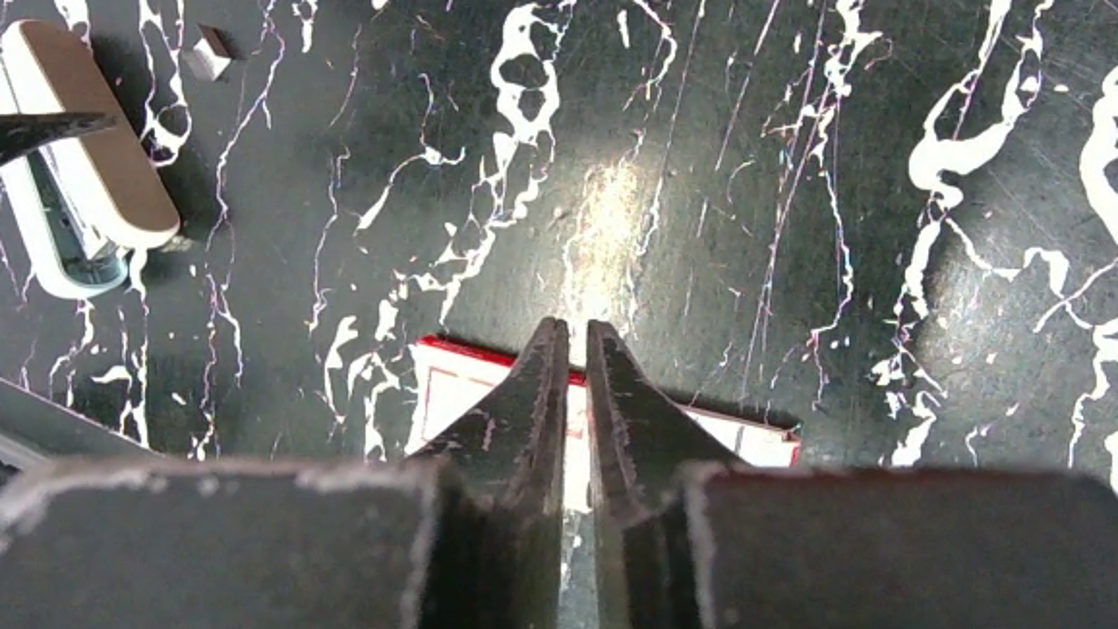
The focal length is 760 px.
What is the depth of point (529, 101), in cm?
24.4
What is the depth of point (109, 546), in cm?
3.2
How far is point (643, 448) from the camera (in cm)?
8.6
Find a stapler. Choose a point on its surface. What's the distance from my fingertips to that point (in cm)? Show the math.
Where the fingertips would meet: pixel (578, 345), depth ≈ 14.9 cm
Stapler: pixel (88, 198), depth ≈ 27.9 cm
Ahead = object depth - fingertip depth = 27.9 - 14.9 = 13.0 cm
Right of the fingertips ≈ -18.4 cm
Down from the fingertips ≈ -3.7 cm
Straight-line distance = √(ahead² + right² + down²) = √(13.0² + (-18.4)² + (-3.7)²) = 22.8 cm
